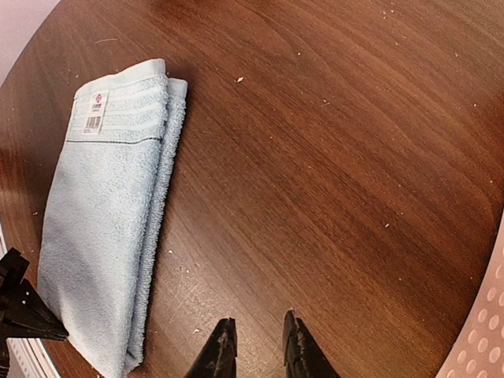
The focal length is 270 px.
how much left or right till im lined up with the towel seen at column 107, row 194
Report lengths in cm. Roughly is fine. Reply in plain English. The off-center distance of the towel seen at column 107, row 194 from the gripper centerline is 14 cm left.
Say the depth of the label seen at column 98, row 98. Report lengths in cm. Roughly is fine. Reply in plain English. Relative to the camera, the label seen at column 98, row 98 sits at a depth of 24 cm.
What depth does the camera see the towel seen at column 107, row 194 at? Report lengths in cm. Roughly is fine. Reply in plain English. The camera's distance to the towel seen at column 107, row 194 comes out to 22 cm.
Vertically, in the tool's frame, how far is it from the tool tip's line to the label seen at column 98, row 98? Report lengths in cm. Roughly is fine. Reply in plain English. Looking through the wrist camera, the vertical separation between the gripper's forward line and the label seen at column 98, row 98 is 8 cm up.
